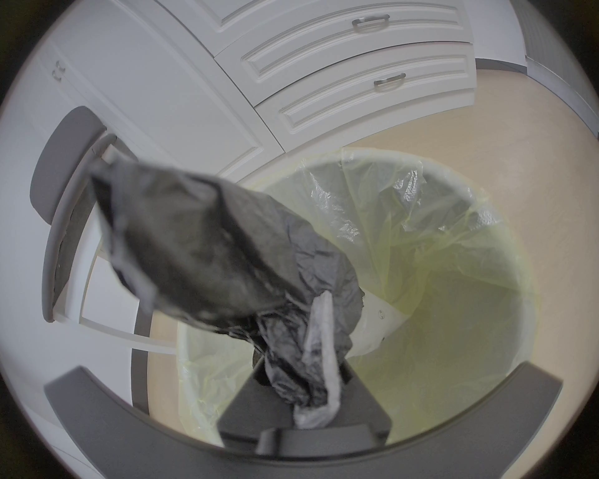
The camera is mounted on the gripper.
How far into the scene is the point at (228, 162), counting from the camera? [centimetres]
51.5
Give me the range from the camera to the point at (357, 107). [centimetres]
39.2
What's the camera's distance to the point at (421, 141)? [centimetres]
36.3
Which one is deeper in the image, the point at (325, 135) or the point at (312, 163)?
point at (325, 135)
